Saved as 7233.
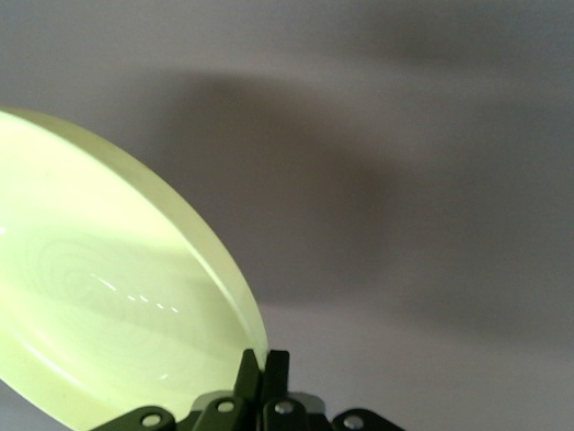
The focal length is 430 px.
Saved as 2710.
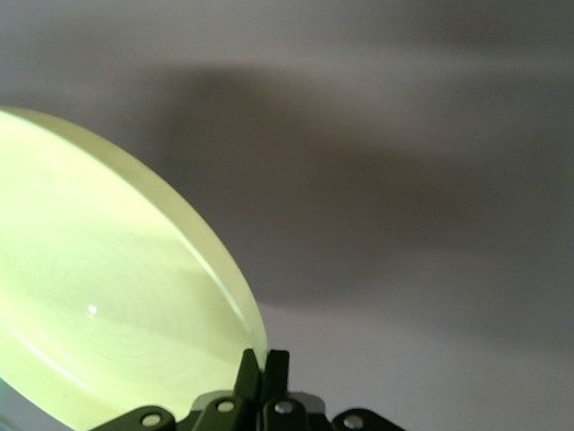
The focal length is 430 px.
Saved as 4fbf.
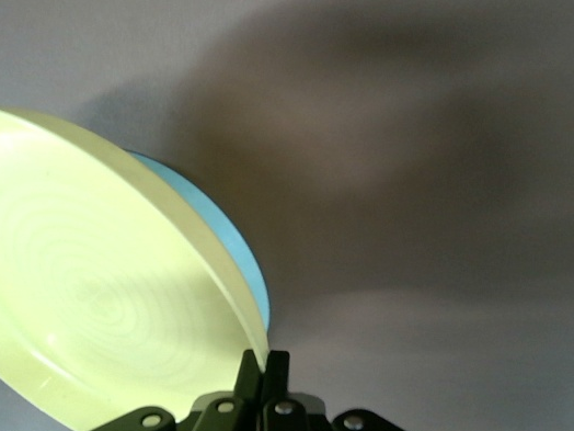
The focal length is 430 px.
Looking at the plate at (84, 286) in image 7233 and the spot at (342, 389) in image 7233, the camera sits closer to the plate at (84, 286) in image 7233.
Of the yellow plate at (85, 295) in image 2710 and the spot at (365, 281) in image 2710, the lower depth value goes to the yellow plate at (85, 295) in image 2710.
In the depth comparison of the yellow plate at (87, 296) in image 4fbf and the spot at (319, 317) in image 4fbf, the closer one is the yellow plate at (87, 296) in image 4fbf.
